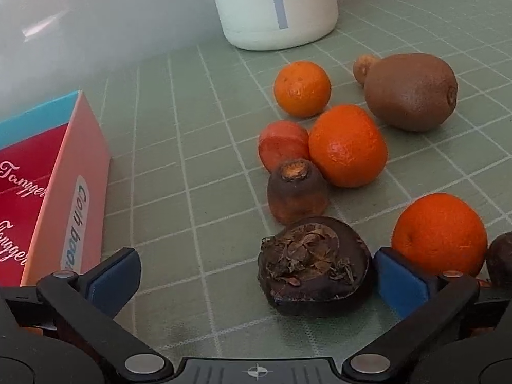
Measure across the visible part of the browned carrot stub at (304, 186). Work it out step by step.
Actual size ≈ 2.8 cm
Endpoints: (267, 199), (325, 180)
Size in the image = √((325 − 267)² + (199 − 180)²) = 61 px
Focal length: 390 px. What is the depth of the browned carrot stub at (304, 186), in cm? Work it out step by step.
Depth = focal length × actual size / size in the image = 390 × 2.8 / 61 = 17.9 cm
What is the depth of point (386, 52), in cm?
31.8
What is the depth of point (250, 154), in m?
0.24
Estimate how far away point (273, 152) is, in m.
0.20
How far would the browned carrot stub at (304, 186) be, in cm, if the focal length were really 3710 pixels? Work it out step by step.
Depth = focal length × actual size / size in the image = 3710 × 2.8 / 61 = 170.3 cm
